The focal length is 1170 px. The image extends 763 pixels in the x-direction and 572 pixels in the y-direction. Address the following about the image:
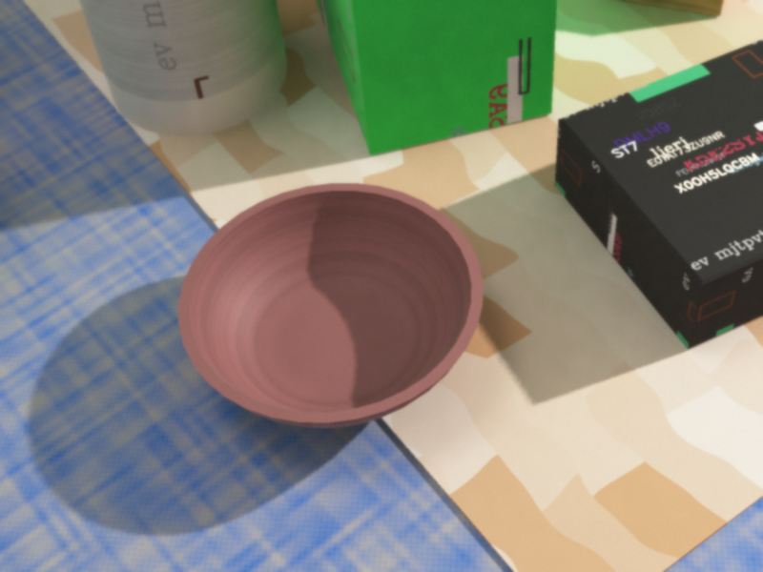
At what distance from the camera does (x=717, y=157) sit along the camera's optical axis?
31.5 centimetres

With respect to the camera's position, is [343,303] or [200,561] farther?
[343,303]

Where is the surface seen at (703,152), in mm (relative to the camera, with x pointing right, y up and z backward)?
(87, 36, -317)

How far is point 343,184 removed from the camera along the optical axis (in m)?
0.33

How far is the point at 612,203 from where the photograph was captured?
319 millimetres

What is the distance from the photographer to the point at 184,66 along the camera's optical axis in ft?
1.17

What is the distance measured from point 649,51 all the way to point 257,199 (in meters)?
0.14

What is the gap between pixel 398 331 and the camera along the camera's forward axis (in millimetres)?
318

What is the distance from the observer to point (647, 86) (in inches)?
13.20

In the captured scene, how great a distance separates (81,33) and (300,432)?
7.51 inches

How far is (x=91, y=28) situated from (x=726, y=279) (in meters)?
0.20

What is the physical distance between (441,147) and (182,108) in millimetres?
83

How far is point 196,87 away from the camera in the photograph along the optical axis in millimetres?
364

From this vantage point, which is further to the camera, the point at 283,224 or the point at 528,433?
the point at 283,224

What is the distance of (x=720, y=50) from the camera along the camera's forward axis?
1.264 ft

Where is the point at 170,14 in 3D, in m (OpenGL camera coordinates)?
(-0.062, 0.079, -0.342)

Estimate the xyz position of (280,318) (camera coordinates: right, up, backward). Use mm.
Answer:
(-28, -9, -323)

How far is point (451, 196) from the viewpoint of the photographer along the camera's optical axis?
353mm

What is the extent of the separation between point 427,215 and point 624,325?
0.06 meters

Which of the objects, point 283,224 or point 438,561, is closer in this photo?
point 438,561
